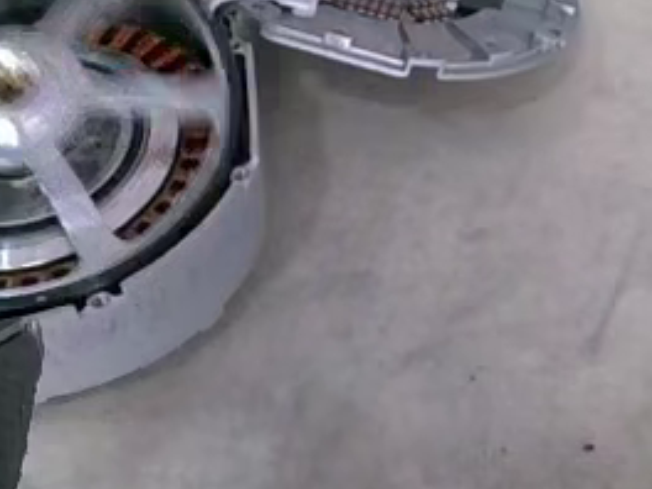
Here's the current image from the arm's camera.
Pick the farther one: the spot at pixel (643, 122) or the spoked rotor at pixel (6, 107).
The spot at pixel (643, 122).
Which one is more distant from the lens: the spot at pixel (277, 11) or the motor housing at pixel (139, 305)?
The spot at pixel (277, 11).
i need the depth for the spot at pixel (107, 324)
~16.1 centimeters.
Where along the depth axis is the spot at pixel (601, 455), counting from the camera?
~17.6 centimeters.
Please estimate how far the motor housing at pixel (139, 305) lies from the spoked rotor at pixel (6, 107).
~4.7 centimeters.
